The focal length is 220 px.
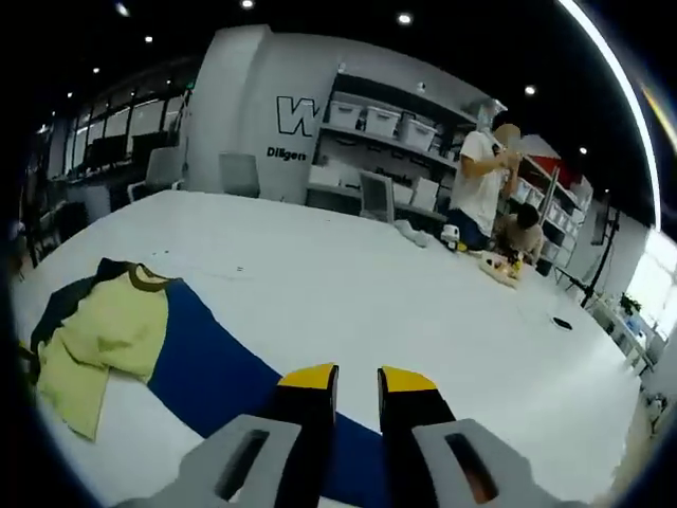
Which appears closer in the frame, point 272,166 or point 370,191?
point 370,191

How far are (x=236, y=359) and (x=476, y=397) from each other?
0.339 metres

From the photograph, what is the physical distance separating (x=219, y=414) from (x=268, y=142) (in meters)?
2.590

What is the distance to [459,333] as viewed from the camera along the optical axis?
38.7 cm

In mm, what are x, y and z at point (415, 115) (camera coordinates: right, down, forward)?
(748, -1761, 2124)

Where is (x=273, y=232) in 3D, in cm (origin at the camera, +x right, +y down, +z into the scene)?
(-22.2, -9.4, 60.4)

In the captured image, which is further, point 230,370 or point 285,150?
point 285,150

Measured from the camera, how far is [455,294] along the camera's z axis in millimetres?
531

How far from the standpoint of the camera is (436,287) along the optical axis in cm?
54.1

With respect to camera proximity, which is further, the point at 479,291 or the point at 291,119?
the point at 291,119

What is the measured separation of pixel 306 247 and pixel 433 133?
1.860 metres

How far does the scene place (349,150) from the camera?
2.257 metres

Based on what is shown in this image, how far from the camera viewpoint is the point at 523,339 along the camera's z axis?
0.404 meters

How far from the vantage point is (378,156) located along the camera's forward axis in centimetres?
231.5

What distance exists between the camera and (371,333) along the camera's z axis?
0.343m

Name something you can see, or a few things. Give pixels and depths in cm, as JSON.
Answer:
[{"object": "blue sheet", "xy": [206, 370], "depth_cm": 20.2}]

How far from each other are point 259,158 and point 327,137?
79.8cm

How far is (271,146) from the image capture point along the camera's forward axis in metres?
2.127
